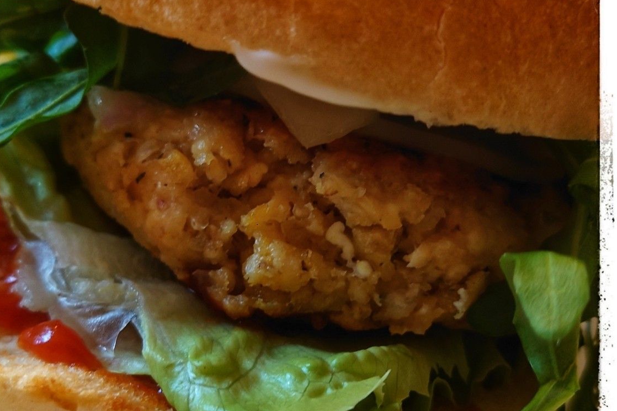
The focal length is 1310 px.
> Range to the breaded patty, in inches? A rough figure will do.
7 inches
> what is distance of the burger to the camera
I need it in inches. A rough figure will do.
7 inches
